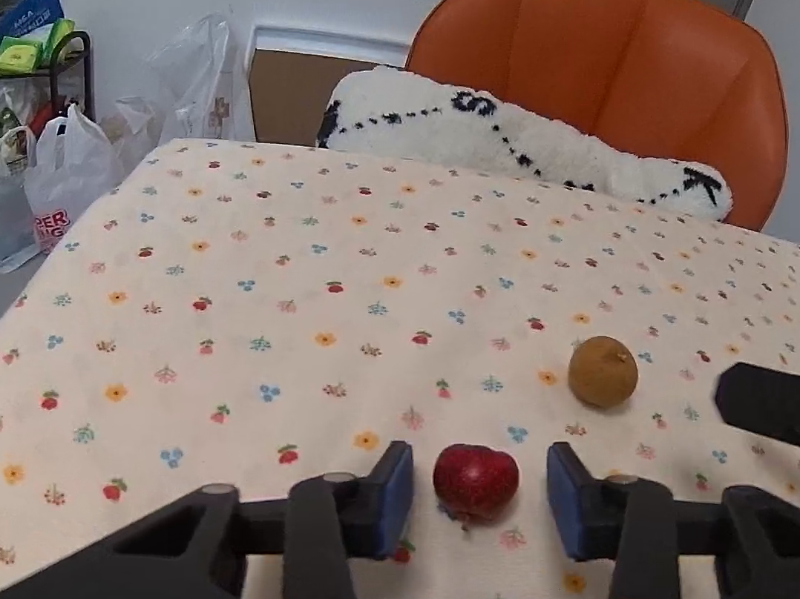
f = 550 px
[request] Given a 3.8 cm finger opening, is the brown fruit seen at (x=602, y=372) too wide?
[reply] no
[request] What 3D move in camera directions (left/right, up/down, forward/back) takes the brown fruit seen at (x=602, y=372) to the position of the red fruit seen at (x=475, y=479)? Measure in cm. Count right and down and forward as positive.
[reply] -4.7, +2.6, -5.1
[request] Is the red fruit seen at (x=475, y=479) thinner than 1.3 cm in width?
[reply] no
